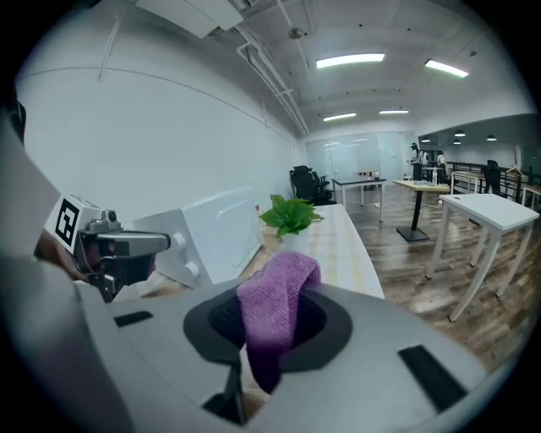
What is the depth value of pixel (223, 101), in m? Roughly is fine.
1.3 metres
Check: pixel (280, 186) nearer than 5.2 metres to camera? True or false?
true
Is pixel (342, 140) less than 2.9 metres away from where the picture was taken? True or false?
false
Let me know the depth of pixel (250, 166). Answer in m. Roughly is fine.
1.8 metres
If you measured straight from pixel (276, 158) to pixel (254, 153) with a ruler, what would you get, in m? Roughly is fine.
0.9 metres
